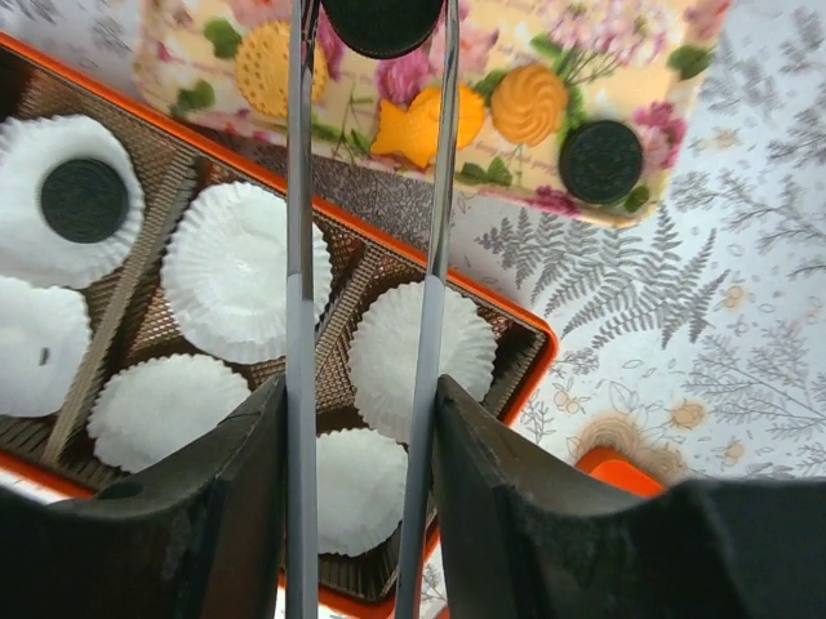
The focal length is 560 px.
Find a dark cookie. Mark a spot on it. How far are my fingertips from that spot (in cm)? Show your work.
Where the fingertips would meet: at (362, 384), depth ~ 14.9 cm
Dark cookie: at (84, 192), depth ~ 29.9 cm
Forward = object depth - fingertip depth = 29.9 - 14.9 = 15.0 cm
Right of the fingertips ~ -15.1 cm
Down from the fingertips ~ -8.5 cm
Distance = sqrt(forward**2 + right**2 + down**2) = sqrt(15.0**2 + (-15.1)**2 + (-8.5)**2) = 22.9 cm
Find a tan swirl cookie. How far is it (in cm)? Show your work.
Position in the image: (529, 102)
Edges: (501, 133), (557, 77)
Span in the image = sqrt((557 - 501)**2 + (133 - 77)**2) = 79 px
True span ~ 4.0 cm
Depth = focal length * true span / span in the image = 560 * 4.0 / 79 = 28.4 cm
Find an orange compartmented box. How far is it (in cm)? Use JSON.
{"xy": [4, 83], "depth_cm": 27.4}
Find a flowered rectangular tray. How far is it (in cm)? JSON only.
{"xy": [624, 48], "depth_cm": 30.6}
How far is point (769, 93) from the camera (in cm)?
31.9
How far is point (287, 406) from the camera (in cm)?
12.2
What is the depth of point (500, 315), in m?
0.320
